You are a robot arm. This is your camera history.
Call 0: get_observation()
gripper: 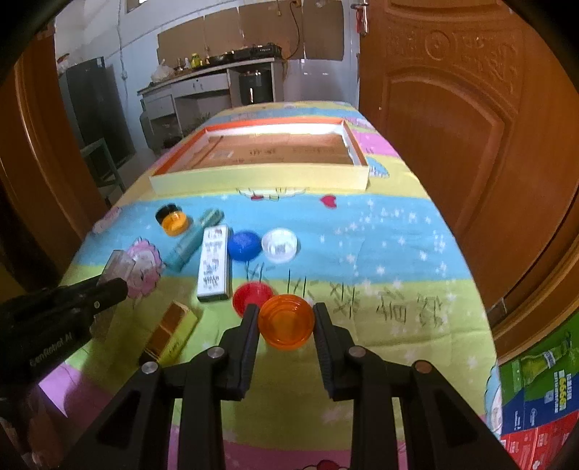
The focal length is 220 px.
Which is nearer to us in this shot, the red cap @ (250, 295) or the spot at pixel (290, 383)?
the spot at pixel (290, 383)
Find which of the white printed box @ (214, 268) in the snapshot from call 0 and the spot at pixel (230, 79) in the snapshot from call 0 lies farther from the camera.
the spot at pixel (230, 79) in the snapshot from call 0
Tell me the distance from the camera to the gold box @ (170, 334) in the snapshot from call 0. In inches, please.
5.2 inches
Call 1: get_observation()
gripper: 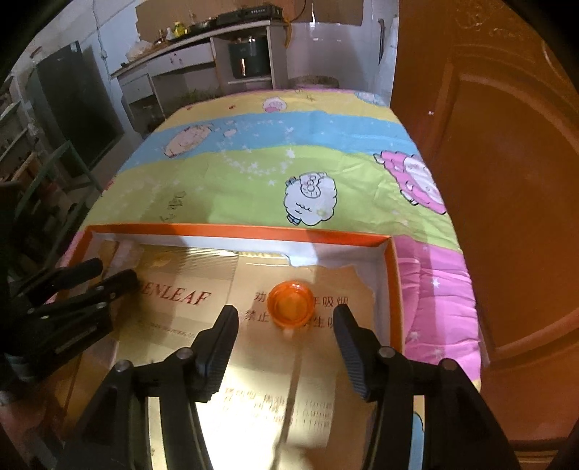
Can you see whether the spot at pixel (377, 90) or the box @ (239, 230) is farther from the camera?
the spot at pixel (377, 90)
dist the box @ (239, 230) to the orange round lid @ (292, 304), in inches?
2.5 inches
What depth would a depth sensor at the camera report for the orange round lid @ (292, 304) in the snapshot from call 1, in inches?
5.5 inches
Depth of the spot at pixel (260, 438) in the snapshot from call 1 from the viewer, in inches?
4.0 inches
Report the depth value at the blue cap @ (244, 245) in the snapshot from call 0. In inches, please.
7.5 inches
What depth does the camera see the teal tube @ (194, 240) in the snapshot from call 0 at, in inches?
8.1 inches
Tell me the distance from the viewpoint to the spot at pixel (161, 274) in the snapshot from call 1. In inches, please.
6.7 inches
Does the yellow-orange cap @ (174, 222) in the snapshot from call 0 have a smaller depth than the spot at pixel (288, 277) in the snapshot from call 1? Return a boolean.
false
